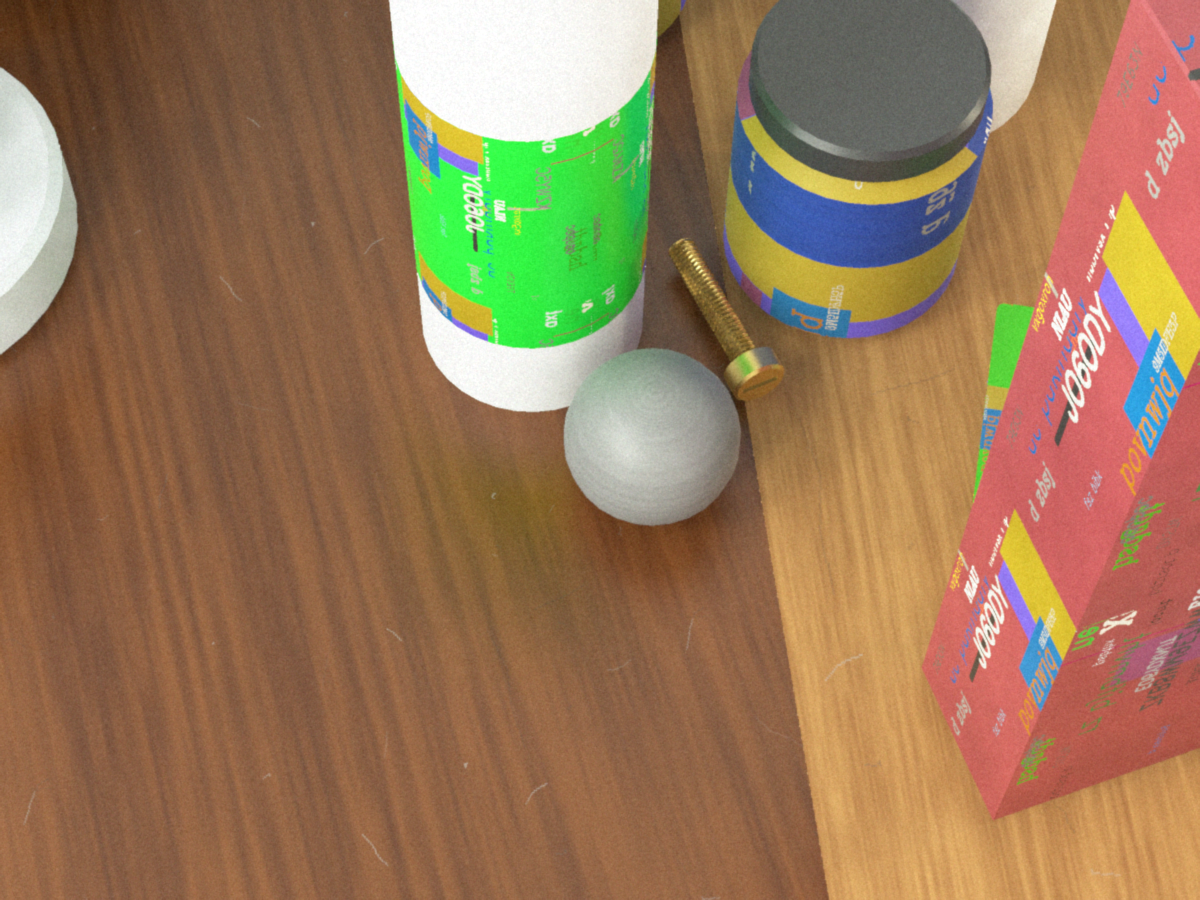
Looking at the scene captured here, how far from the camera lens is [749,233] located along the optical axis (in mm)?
780

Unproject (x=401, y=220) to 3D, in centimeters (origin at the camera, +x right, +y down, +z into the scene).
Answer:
(-7.0, -8.1, 83.1)

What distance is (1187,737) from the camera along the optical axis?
2.360 feet

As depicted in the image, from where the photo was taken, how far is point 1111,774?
72.4cm

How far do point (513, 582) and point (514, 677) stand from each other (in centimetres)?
3.3

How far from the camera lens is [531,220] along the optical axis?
2.282ft

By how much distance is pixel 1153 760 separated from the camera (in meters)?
0.727

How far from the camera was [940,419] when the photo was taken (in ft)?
2.599

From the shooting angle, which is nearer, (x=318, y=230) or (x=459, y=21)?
(x=459, y=21)

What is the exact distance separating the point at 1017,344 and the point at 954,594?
14.5 centimetres

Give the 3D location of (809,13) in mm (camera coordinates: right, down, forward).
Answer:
(66, -138, 744)

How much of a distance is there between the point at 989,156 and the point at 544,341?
0.195 metres

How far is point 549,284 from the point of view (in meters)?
0.727

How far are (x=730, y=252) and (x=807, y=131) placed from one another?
0.093 m

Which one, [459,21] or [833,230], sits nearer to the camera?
[459,21]

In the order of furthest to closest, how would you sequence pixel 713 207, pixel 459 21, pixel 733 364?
pixel 713 207 → pixel 733 364 → pixel 459 21

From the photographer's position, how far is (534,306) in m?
0.736

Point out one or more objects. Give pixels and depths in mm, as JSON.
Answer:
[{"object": "bolt", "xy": [745, 359], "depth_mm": 781}]
